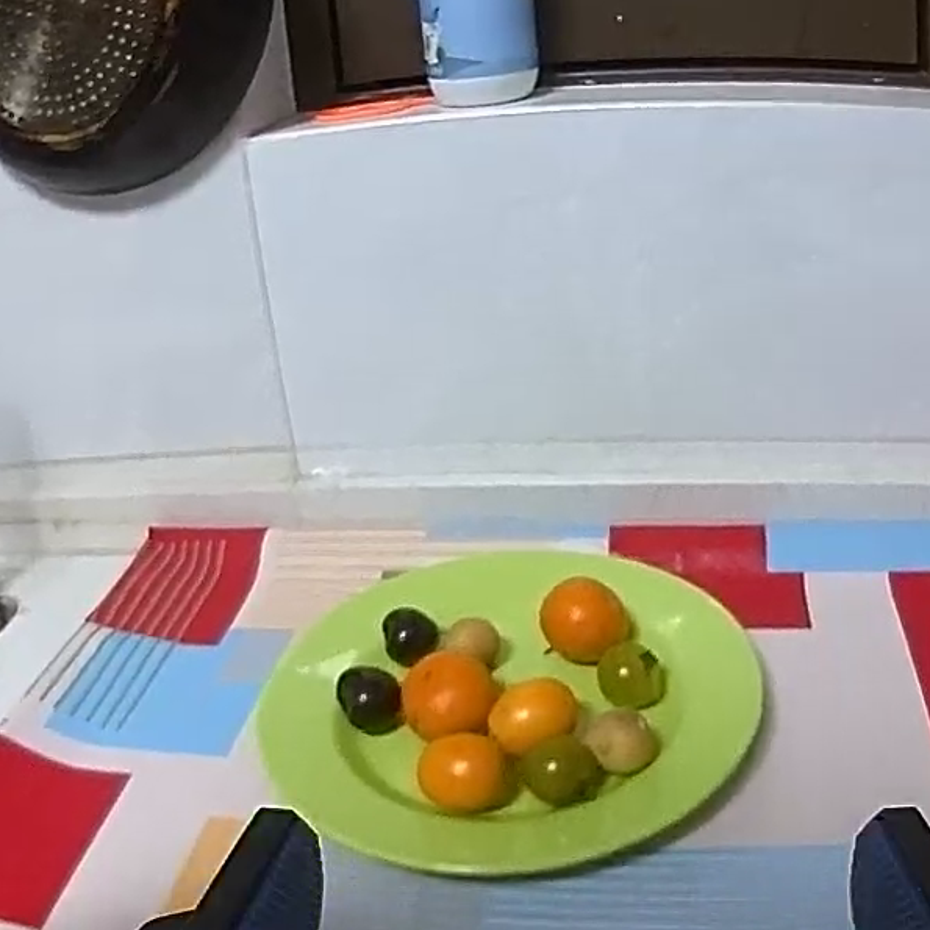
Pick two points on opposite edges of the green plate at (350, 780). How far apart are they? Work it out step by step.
Actual span ≈ 21.7 cm
Edge pixels: (258, 739), (764, 688)
Span in the image = √((764 - 258)² + (739 - 688)²) = 509 px
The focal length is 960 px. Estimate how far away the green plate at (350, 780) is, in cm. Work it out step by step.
Distance = focal length × actual span / span in the image = 960 × 21.7 / 509 = 40.9 cm
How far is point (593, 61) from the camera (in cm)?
48.6
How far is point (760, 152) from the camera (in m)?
0.442
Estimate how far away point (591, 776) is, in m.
0.364
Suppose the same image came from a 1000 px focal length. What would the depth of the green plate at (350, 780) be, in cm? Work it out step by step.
Distance = focal length × actual span / span in the image = 1000 × 21.7 / 509 = 42.6 cm
